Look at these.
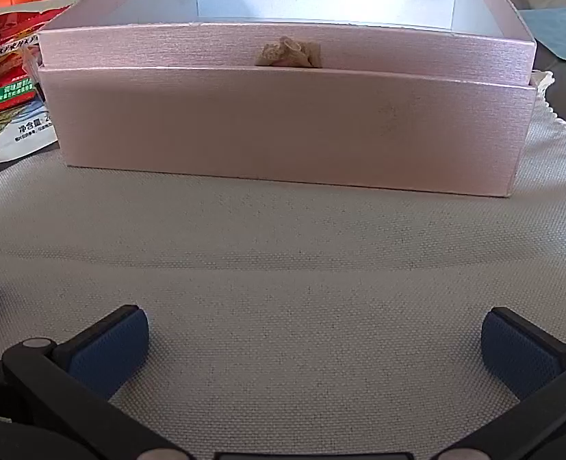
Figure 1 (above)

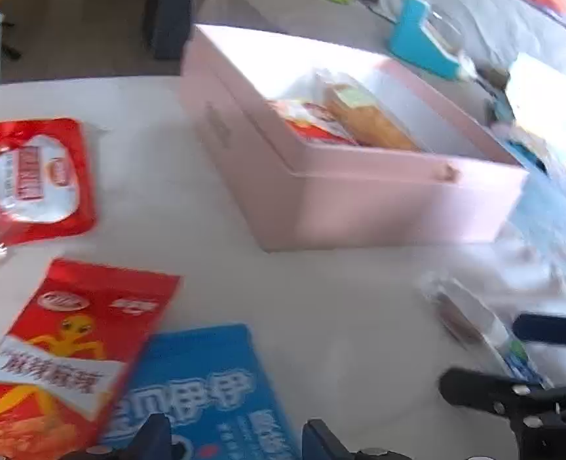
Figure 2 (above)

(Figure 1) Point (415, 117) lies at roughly 175mm from the camera.
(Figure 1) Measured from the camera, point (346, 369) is 143mm away.
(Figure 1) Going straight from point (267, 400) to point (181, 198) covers 96mm.
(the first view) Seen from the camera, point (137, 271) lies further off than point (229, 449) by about 48mm.
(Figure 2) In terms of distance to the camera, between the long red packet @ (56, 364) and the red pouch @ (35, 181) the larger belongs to the red pouch.
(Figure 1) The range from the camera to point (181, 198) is 202mm.
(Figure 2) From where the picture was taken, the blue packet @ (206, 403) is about 165mm away.
